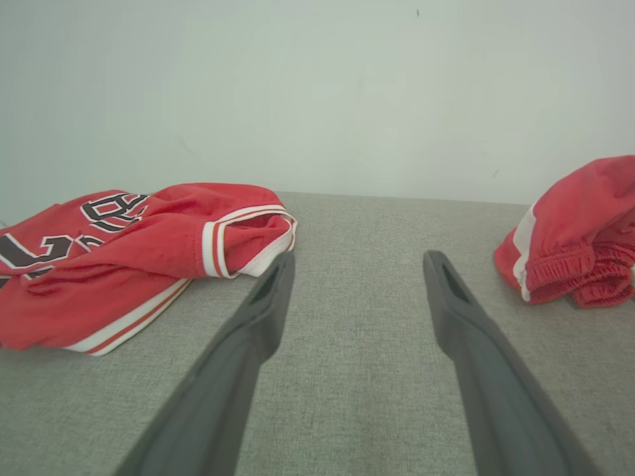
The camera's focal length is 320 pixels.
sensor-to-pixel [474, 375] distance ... 2.6 in
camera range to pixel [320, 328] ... 9.3 in
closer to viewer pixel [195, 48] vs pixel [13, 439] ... pixel [13, 439]
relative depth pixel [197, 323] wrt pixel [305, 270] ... -1.8 in
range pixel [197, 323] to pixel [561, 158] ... 26.3 in
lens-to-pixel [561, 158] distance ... 21.9 in
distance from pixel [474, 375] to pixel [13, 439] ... 10.1 in
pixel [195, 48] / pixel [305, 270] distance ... 18.7 in
